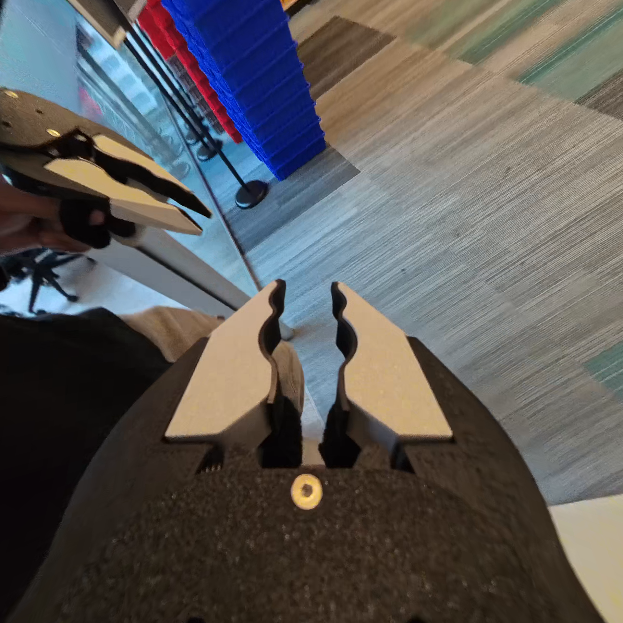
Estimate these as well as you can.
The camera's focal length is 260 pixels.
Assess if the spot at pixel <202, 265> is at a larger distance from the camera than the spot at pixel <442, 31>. no
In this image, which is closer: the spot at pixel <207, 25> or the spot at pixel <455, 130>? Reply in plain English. The spot at pixel <207, 25> is nearer the lens.
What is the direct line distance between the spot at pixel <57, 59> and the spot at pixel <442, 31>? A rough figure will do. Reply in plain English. About 227 cm, straight-line.
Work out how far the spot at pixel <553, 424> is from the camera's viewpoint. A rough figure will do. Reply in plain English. The camera is 87 cm from the spot at pixel <553, 424>.
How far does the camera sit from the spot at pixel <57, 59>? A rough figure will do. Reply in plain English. Approximately 89 cm.
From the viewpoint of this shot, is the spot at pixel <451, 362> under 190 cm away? yes
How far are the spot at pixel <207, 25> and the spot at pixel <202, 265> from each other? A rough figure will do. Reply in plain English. Best guess: 114 cm.
